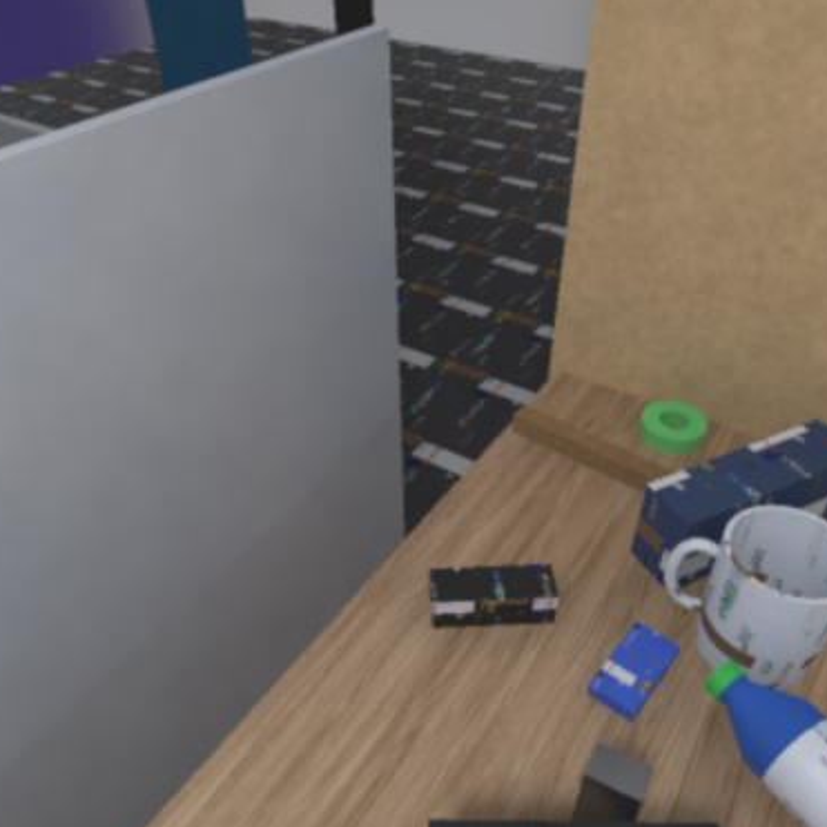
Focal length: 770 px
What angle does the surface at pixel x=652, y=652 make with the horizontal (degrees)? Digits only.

0

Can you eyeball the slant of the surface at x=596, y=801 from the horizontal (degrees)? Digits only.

90

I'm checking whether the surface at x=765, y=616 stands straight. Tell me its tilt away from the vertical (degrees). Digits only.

1

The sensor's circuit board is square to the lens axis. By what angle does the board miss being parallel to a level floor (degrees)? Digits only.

52

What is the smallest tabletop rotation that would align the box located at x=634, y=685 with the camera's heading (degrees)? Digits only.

41

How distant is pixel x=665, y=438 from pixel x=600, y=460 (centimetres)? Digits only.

8.0

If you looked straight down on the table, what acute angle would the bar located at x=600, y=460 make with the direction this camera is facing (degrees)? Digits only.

50

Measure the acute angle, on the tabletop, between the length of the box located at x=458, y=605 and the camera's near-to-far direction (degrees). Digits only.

88

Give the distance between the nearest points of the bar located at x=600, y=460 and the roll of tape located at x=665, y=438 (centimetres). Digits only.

4.9

